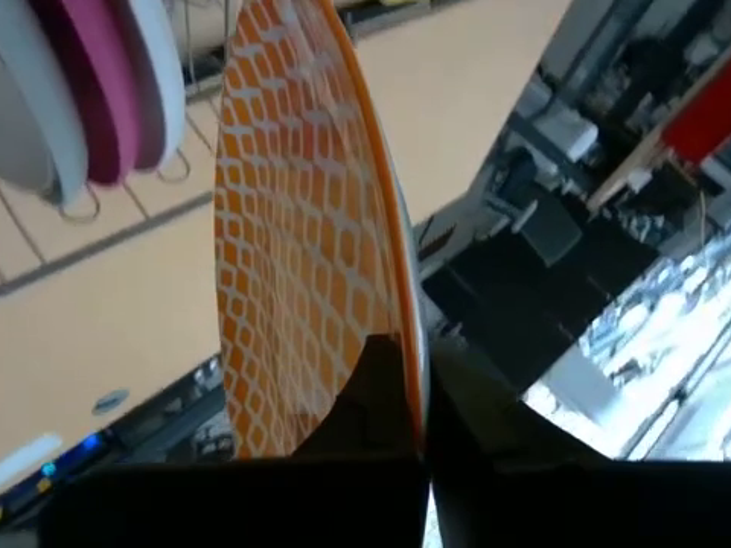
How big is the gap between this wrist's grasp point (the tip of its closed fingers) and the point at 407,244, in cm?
3.4

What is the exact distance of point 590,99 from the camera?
3.012 metres

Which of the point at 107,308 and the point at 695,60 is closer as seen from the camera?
the point at 107,308

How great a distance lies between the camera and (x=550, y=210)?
3410mm

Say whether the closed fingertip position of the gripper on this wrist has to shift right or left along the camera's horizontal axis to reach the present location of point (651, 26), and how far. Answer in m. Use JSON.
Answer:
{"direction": "right", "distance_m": 1.569}

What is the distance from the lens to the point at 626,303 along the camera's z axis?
4.505 m

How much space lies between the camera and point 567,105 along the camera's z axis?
10.122ft

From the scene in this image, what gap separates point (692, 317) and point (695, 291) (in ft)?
0.782

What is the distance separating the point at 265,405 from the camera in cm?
18.4

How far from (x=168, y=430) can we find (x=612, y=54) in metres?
3.170

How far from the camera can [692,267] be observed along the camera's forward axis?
172.88 inches

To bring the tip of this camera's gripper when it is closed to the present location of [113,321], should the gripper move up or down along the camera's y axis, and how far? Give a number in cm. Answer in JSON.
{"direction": "down", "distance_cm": 5.5}

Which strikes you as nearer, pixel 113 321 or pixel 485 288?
pixel 113 321

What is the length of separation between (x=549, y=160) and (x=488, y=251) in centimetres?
187.1

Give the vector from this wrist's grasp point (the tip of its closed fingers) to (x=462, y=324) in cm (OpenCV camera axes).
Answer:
(93.6, 48.1, 470.5)

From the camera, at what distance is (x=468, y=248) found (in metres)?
4.854

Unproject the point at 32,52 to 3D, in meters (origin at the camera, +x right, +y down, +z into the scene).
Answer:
(-0.136, -0.091, 0.203)

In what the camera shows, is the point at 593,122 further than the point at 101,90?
Yes

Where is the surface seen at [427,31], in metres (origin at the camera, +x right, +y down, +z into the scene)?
(0.092, -0.362, 0.732)

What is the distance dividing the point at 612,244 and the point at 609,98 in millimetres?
1908

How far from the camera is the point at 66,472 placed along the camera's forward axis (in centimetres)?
187.9

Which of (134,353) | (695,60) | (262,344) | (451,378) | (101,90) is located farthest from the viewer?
(695,60)

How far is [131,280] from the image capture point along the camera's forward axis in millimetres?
712

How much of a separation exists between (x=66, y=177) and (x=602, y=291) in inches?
189.24

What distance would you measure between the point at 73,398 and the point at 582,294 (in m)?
4.427

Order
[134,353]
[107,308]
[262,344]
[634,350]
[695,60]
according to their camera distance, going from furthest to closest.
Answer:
[634,350] → [695,60] → [134,353] → [107,308] → [262,344]

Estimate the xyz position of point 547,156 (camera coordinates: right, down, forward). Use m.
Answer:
(1.113, -0.721, 2.986)
